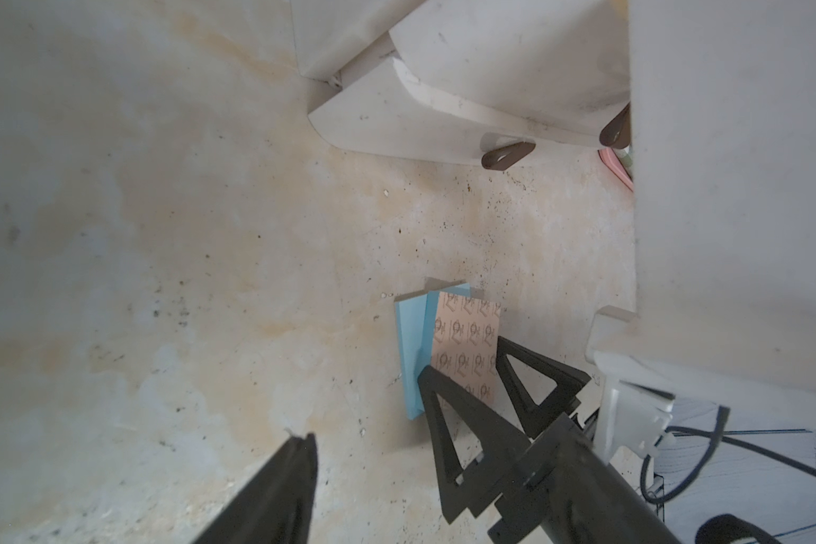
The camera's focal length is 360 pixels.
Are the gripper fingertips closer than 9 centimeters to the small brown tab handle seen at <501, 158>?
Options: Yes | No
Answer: No
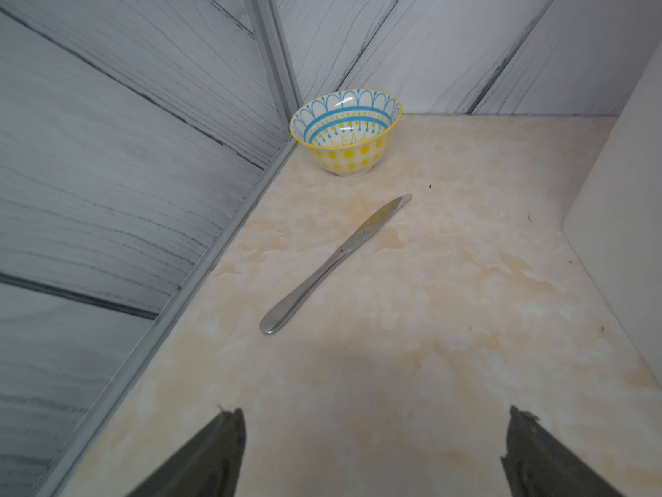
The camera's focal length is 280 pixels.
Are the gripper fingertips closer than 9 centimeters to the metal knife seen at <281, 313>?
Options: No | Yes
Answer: No
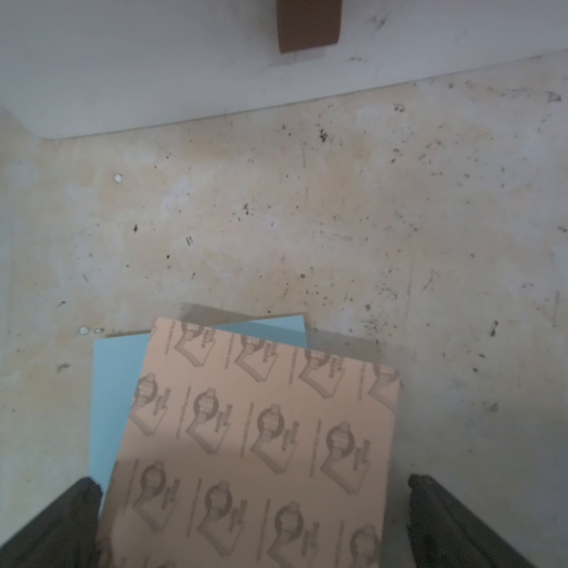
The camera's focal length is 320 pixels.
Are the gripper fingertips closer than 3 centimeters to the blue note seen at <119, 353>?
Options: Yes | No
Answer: No
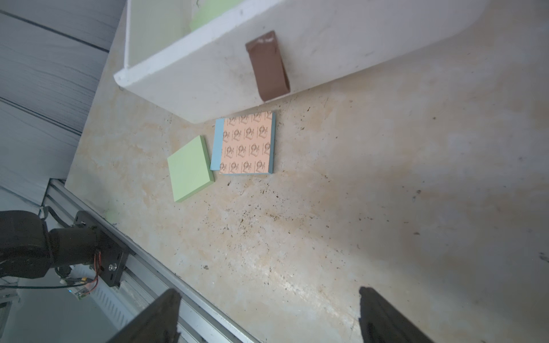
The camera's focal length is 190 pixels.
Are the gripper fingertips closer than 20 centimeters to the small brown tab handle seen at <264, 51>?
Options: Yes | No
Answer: Yes
